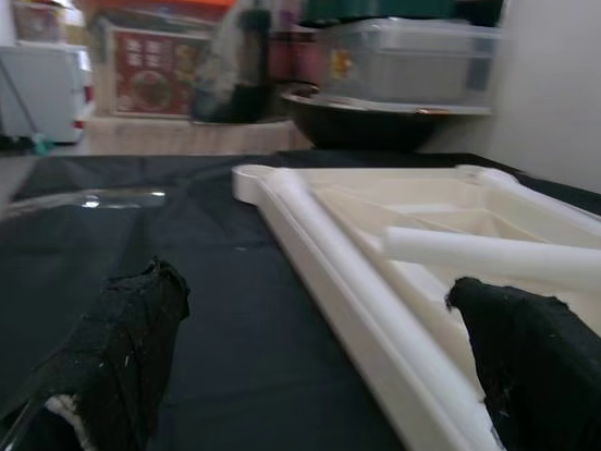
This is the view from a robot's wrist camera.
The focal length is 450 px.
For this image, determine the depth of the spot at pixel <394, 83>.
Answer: Around 0.796 meters
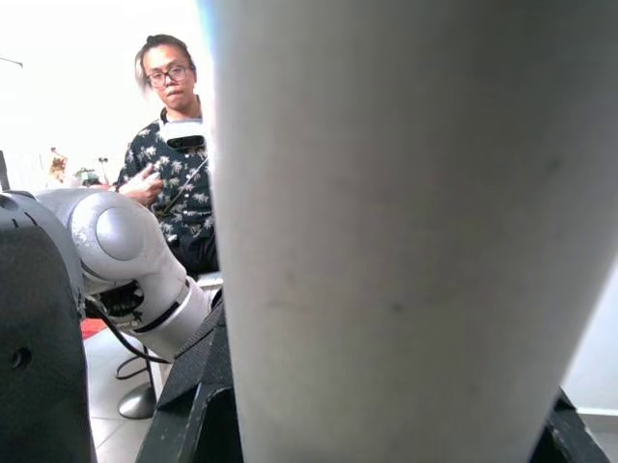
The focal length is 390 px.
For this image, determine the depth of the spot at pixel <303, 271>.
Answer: Around 0.050 meters
